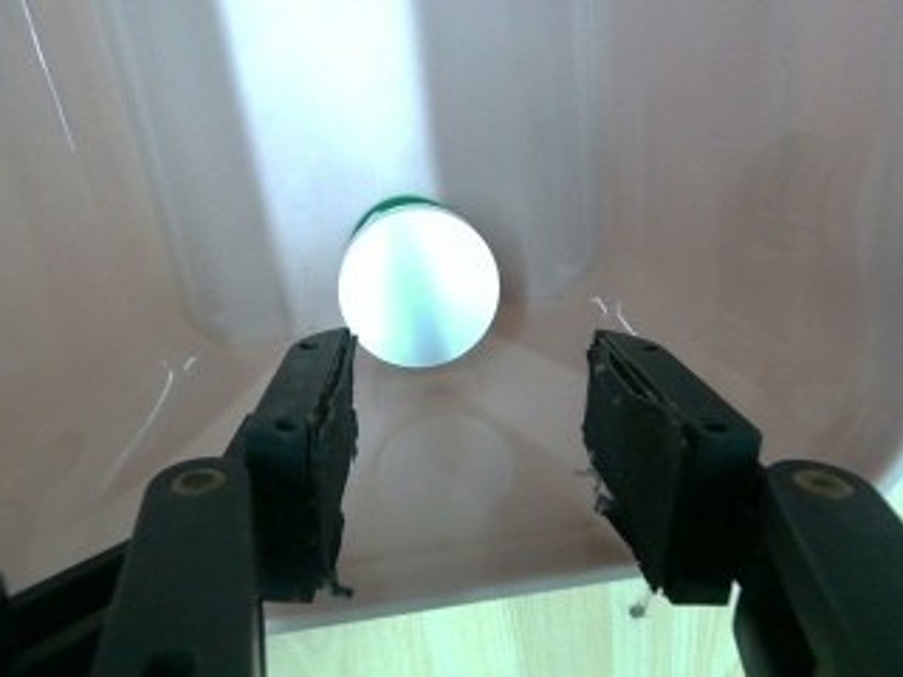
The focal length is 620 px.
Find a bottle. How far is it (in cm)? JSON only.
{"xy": [419, 289], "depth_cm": 15.1}
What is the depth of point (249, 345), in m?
0.210
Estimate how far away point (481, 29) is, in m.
0.184
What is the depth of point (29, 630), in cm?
6.0
